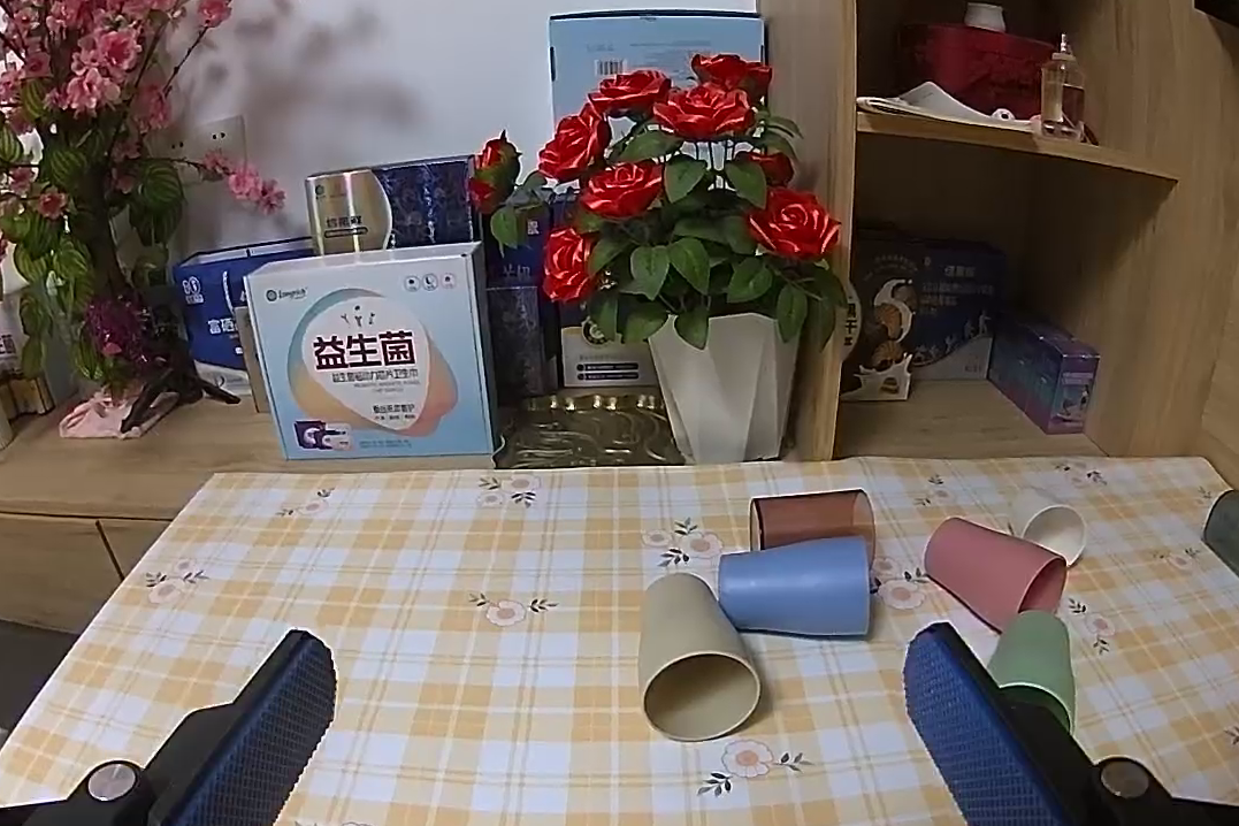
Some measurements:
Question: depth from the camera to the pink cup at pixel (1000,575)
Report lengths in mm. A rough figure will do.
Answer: 458 millimetres, roughly.

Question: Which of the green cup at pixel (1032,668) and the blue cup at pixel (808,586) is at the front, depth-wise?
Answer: The green cup is nearer.

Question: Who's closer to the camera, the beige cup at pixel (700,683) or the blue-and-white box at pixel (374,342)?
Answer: The beige cup, I think.

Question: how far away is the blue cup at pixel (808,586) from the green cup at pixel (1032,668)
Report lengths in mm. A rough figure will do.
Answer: About 166 millimetres apart.

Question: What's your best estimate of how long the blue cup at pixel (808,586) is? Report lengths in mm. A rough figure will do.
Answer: 105 millimetres, roughly.

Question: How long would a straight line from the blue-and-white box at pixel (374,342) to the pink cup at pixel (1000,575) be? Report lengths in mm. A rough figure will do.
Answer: ~664 millimetres

